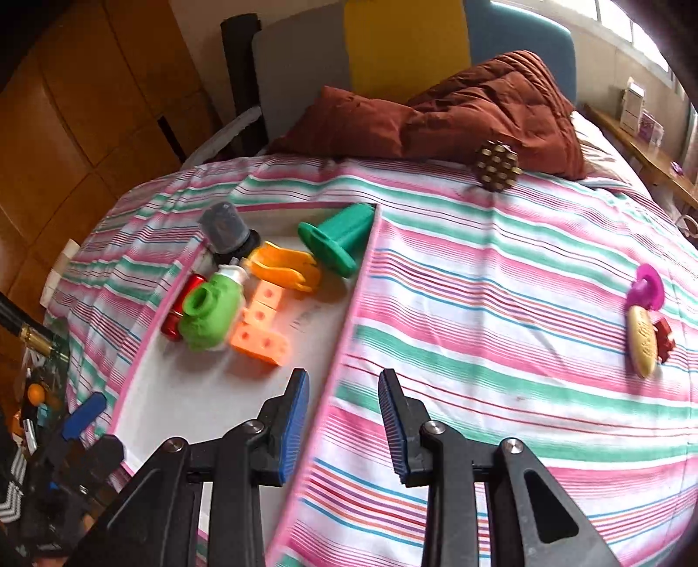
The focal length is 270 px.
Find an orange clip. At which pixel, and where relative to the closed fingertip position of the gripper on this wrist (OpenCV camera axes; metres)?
[284,266], offset (-0.051, -0.069, 0.093)

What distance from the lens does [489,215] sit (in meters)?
0.251

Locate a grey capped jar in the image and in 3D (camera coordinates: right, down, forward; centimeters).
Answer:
(224, 230), at (-11.5, -7.2, 23.6)

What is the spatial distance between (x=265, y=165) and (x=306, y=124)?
0.107 metres

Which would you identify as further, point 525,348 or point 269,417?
point 525,348

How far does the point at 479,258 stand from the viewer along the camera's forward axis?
224 millimetres

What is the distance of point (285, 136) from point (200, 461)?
0.441 m

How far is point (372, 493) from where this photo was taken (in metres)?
0.136

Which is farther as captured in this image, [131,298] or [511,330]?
[131,298]

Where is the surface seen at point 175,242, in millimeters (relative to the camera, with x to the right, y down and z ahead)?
(-254, -94, 340)

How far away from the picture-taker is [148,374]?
0.678 feet

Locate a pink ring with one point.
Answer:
(647, 284)

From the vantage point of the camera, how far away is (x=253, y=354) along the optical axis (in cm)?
19.0

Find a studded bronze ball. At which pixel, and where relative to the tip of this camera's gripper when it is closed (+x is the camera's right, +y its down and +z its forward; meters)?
(497, 165), offset (0.178, -0.197, 0.112)

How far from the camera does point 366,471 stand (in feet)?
0.474

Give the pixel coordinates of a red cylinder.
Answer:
[176,313]

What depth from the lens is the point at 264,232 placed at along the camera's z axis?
28.4cm

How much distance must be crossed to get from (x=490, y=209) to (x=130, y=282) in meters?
0.510

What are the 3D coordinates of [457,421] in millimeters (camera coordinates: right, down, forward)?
(77, 79, 156)

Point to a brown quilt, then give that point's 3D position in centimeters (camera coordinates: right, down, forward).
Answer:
(458, 109), at (16.0, -27.1, 27.3)

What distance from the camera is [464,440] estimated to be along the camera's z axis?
67mm

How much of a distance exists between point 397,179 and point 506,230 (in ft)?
0.482

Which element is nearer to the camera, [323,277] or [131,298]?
[323,277]
